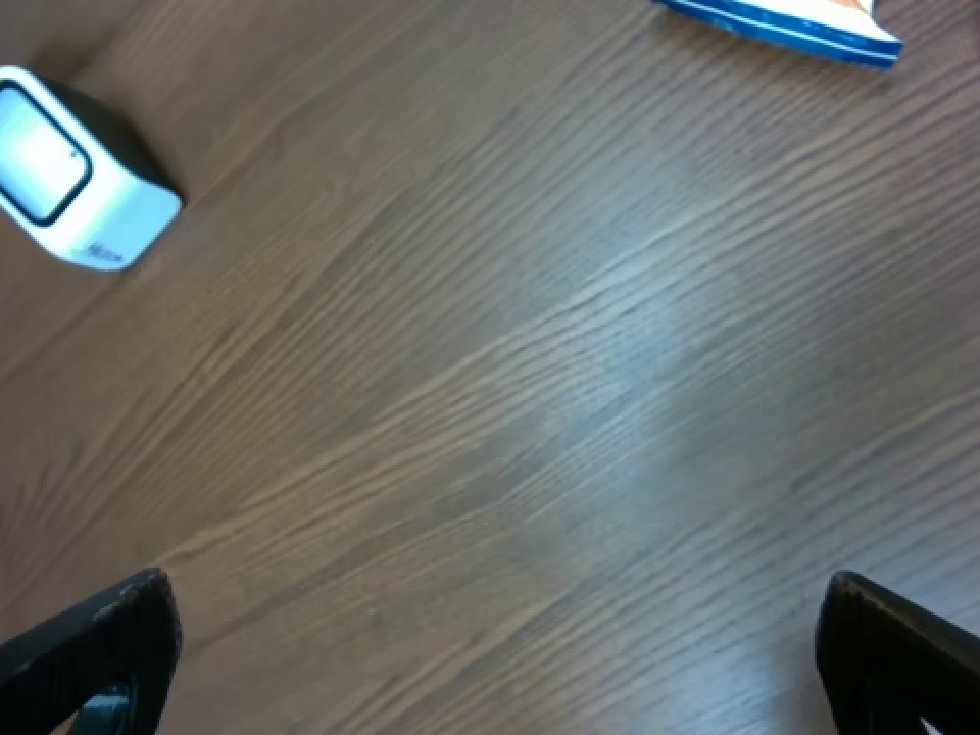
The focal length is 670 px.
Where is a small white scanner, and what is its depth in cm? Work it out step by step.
Pixel: (47, 152)
Edges: (15, 217), (114, 114)
Apparent size = sqrt((114 - 15)^2 + (217 - 114)^2) = 143 px
True size ≈ 10.3 cm
Depth = focal length * true size / apparent size = 670 * 10.3 / 143 = 48.3 cm
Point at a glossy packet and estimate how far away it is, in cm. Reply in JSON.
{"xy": [829, 29], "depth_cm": 32.6}
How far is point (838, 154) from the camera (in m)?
0.368
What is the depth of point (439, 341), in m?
0.448
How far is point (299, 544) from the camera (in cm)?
48.9
